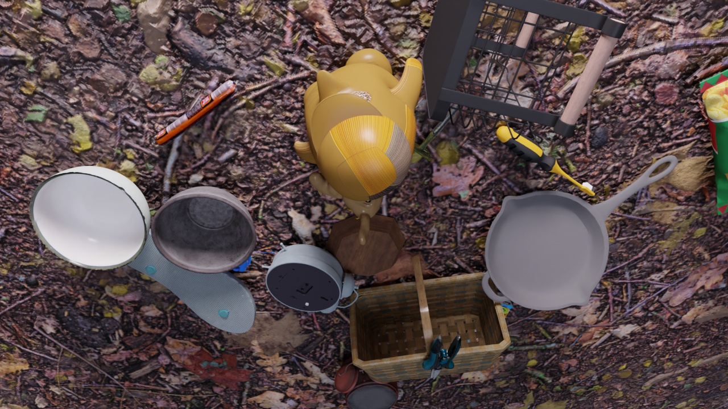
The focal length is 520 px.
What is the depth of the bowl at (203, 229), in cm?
76.7
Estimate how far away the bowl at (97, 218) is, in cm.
73.2
